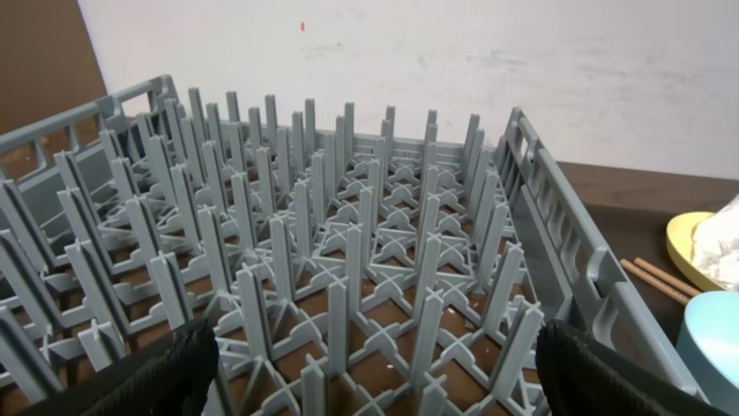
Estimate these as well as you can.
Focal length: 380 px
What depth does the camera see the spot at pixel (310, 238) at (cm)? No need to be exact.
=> 33 cm
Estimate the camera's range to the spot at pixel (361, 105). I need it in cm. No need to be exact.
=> 58 cm
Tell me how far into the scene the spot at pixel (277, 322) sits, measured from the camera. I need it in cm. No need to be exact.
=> 28 cm
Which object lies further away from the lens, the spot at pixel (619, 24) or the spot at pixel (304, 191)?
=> the spot at pixel (619, 24)
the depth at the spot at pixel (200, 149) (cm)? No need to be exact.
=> 50 cm
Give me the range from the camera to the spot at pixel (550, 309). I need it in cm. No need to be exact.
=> 28 cm
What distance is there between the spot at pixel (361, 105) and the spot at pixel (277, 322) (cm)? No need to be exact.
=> 40 cm
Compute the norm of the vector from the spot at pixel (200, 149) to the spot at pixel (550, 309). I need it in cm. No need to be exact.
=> 45 cm
